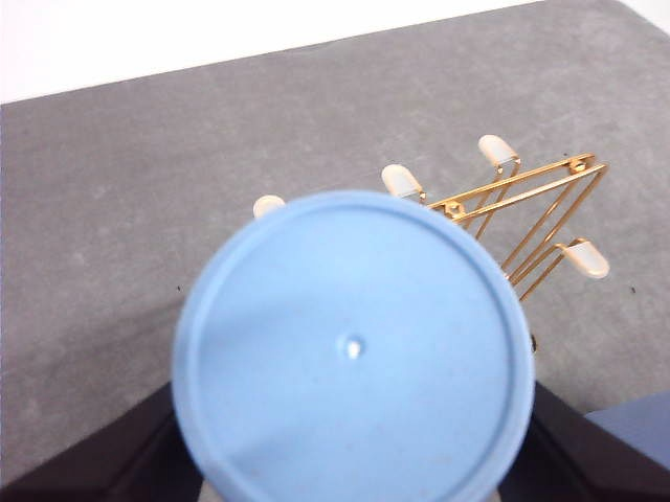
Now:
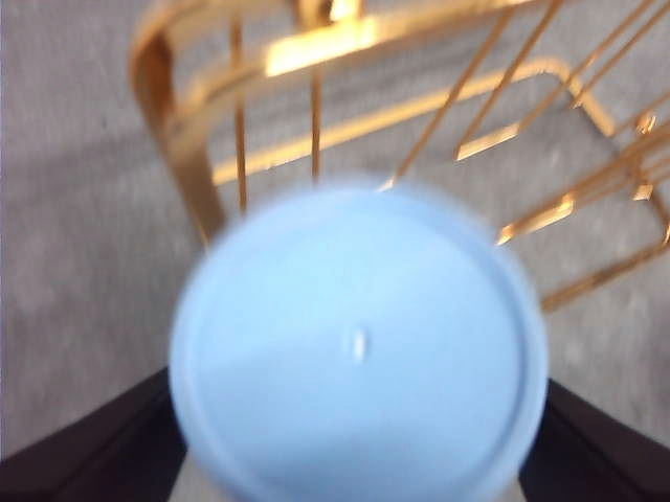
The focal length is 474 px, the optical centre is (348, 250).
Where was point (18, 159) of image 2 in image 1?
[129, 313]
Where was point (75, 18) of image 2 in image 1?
[163, 229]
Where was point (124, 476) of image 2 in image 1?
on the gripper
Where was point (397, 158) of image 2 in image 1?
hidden
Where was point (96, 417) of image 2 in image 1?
on the gripper
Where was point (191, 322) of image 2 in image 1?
moved
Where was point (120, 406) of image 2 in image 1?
on the gripper
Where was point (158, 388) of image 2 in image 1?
on the gripper
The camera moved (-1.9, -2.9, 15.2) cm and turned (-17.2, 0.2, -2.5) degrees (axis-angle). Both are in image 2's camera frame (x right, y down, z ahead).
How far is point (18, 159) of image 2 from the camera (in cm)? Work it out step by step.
Same point in image 1: (129, 313)
Lens distortion: small
With the camera's turn undone = (129, 313) rotated by (17.2, -0.2, 2.5) degrees = (126, 160)
Parallax in x = 126 - 18 = 108 px
Pixels from centre = 126 - 348 = -222 px
Depth = (focal length × move right - pixels from centre × move ahead) / parallax = (474 × (-1.9) - (-222) × 15.2) / 108 = (-900.6 - (-3374.4)) / 108 = 2473.8 / 108 = 22.9 cm
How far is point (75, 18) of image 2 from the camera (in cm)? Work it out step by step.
Same point in image 1: (163, 229)
Lens distortion: small
With the camera's turn undone = (163, 229) rotated by (17.2, -0.2, 2.5) degrees = (154, 71)
Parallax in x = 154 - 75 = 79 px
Pixels from centre = 154 - 348 = -194 px
Depth = (focal length × move right - pixels from centre × move ahead) / parallax = (474 × (-1.9) - (-194) × 15.2) / 79 = (-900.6 - (-2948.8)) / 79 = 2048.2 / 79 = 25.9 cm
